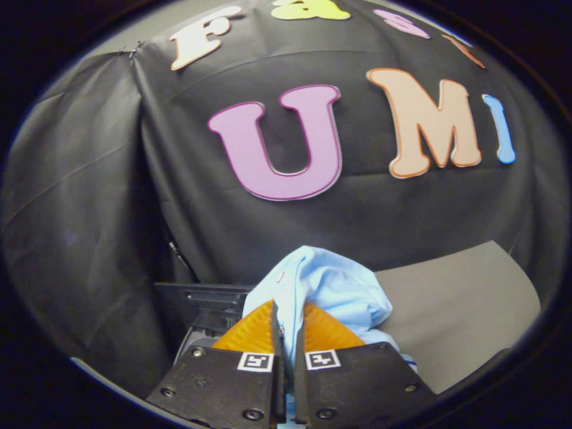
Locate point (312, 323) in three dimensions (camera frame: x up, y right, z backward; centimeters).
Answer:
(-7.2, 1.5, -9.6)

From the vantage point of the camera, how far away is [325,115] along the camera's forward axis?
0.339m

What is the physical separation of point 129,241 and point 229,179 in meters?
0.310

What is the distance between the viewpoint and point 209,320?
0.380 meters

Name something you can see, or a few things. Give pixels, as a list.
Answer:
- light blue garment (329, 285)

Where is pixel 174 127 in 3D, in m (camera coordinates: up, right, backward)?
(0.257, -0.286, -0.394)

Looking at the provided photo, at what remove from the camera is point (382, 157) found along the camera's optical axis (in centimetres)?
36.8

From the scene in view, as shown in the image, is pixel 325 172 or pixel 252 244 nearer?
pixel 325 172

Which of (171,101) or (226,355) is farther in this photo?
(171,101)

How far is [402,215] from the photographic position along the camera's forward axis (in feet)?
1.402

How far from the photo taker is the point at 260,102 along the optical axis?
13.59 inches

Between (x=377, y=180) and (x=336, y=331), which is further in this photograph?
(x=377, y=180)

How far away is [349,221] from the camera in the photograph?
18.22 inches

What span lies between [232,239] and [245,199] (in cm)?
14.5

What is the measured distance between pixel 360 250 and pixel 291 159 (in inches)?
12.86

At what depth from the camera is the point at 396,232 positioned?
0.453 m

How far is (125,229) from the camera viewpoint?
34.8 centimetres

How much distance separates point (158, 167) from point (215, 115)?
222 millimetres
